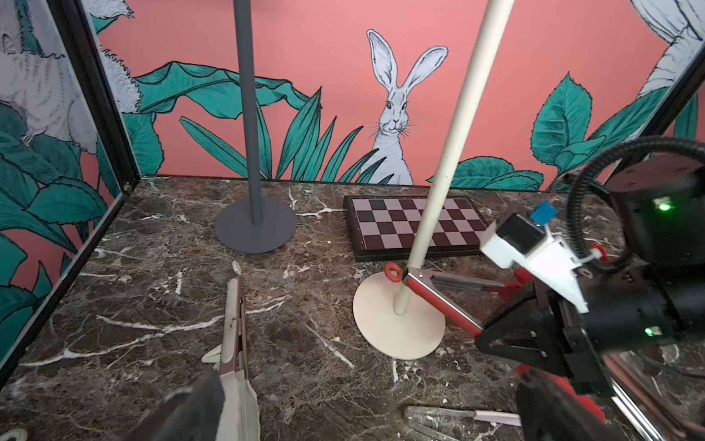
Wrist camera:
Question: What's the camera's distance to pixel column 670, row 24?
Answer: 59.4 centimetres

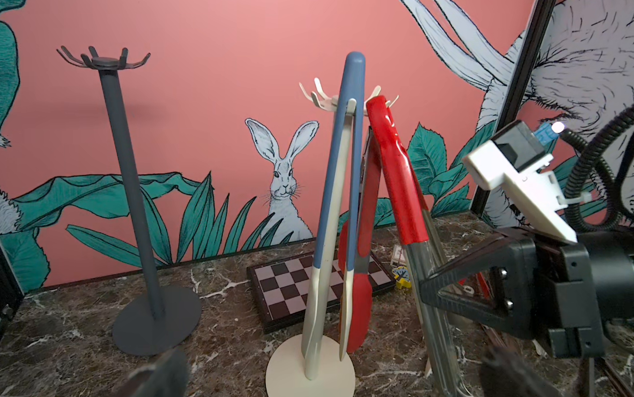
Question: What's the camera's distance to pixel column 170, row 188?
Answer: 63.4 centimetres

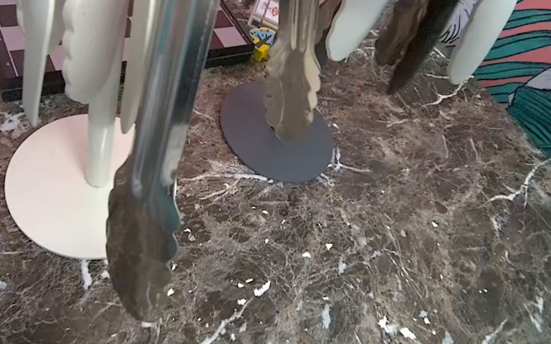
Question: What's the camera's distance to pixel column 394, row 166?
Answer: 50.7 centimetres

